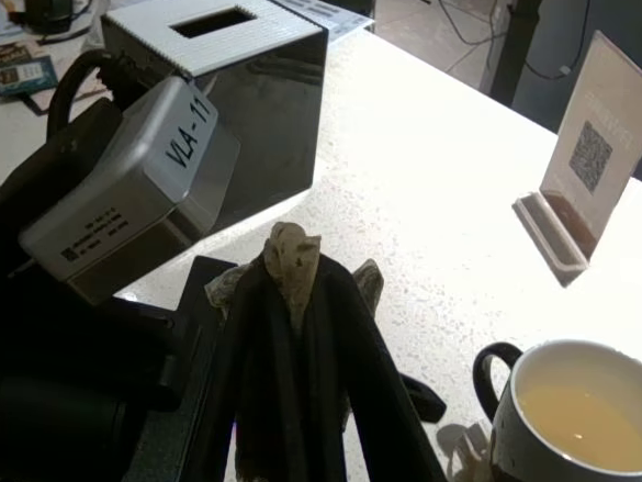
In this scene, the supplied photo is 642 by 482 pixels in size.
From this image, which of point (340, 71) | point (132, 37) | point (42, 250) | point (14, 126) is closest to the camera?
point (42, 250)

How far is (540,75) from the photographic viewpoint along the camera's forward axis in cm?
187.8

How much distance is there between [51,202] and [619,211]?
61.3cm

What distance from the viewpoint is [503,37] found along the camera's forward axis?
1.582m

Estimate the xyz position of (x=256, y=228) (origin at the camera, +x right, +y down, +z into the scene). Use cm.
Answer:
(-5.9, -1.0, 62.8)

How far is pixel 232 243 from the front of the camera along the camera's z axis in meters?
0.610

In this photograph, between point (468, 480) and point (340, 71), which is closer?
point (468, 480)

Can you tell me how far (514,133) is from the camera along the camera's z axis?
77.7cm

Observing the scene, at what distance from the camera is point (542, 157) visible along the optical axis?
748 millimetres

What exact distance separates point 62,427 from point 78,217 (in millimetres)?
68

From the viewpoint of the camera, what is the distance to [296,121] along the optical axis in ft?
2.061

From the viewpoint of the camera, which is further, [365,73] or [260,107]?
[365,73]

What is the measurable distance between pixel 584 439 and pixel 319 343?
357mm

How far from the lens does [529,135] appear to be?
2.558 feet

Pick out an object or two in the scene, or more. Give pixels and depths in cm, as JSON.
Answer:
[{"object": "tea bag", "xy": [290, 262], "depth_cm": 11.8}]

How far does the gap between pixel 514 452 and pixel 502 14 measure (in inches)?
52.25

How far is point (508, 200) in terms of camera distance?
2.257 feet

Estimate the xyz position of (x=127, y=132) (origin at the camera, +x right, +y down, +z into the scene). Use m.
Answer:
(-0.048, -0.027, 0.174)
